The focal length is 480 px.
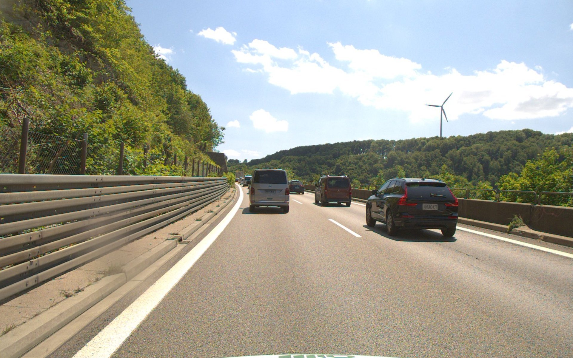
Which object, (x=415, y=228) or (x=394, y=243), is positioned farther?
(x=415, y=228)

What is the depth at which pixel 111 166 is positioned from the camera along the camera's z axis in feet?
41.3

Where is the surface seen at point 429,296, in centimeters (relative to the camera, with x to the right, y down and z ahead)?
(188, 156, 653)

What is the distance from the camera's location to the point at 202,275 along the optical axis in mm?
7602

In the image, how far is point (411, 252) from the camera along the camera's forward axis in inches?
413

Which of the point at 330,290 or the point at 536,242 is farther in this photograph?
the point at 536,242

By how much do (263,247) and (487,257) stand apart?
4787mm

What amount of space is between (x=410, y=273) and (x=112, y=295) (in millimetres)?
4700

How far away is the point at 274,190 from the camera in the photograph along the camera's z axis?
21.6 meters

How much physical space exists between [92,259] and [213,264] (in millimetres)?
2046

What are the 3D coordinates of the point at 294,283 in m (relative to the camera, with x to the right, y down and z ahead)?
(0.05, 1.54, 7.23)

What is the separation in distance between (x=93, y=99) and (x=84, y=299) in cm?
1693

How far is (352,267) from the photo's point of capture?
8525 mm

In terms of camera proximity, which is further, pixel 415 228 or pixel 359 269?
pixel 415 228

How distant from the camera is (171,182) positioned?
1411 cm

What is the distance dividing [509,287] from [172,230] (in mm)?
8742

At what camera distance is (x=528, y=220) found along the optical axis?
14.9 metres

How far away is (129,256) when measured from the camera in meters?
8.67

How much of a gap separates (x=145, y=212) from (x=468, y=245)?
782cm

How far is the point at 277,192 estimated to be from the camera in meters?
21.5

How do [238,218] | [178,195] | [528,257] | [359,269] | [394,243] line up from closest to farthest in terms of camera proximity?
[359,269]
[528,257]
[394,243]
[178,195]
[238,218]

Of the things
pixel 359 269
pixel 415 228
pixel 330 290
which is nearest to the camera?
pixel 330 290

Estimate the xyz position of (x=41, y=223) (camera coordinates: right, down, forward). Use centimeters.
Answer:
(-306, 55, 591)
